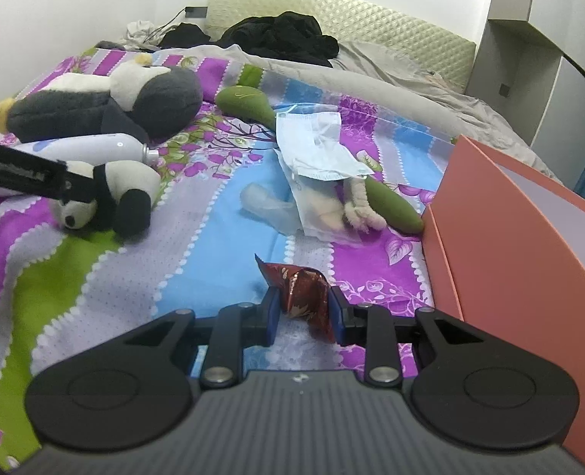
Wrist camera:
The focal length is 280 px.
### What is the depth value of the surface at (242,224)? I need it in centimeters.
24.7 cm

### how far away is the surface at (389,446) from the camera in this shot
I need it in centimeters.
3.7 cm

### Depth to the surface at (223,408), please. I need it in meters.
0.047 m

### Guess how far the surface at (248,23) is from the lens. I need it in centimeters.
80.6 cm

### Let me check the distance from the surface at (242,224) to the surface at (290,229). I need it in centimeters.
4.3 cm

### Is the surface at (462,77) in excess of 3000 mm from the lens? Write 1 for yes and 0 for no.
0

